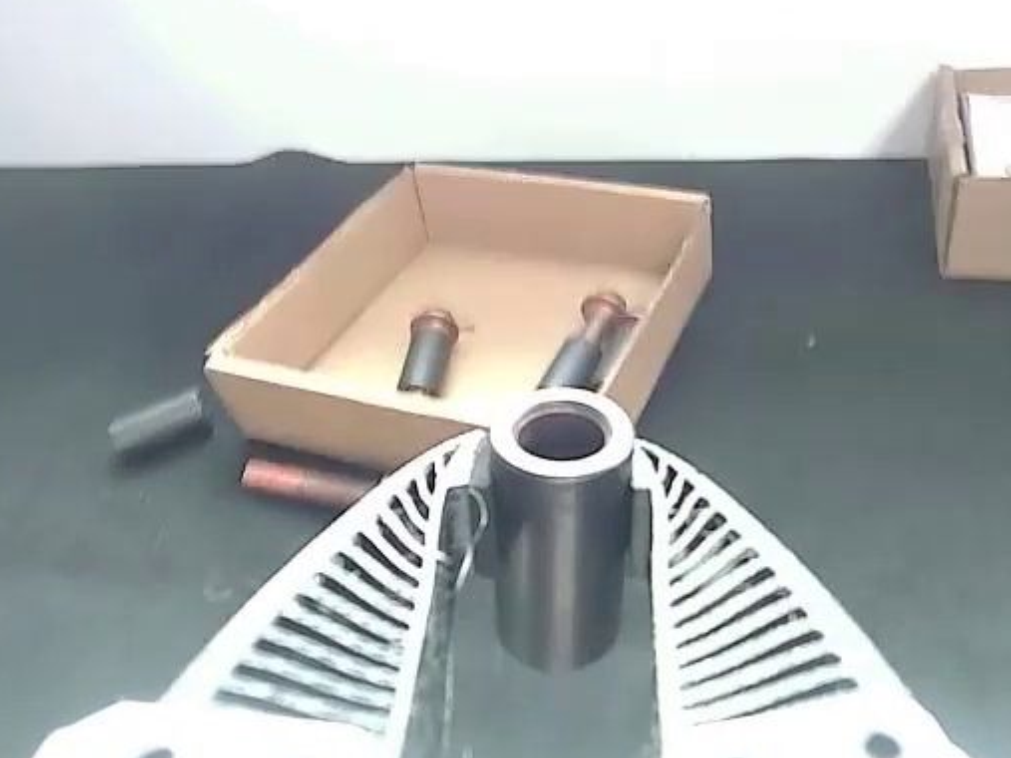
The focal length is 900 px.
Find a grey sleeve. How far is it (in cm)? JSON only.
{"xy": [561, 529], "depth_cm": 12.2}
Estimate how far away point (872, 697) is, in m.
0.082
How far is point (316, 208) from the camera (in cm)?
52.5
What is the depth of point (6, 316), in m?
0.477
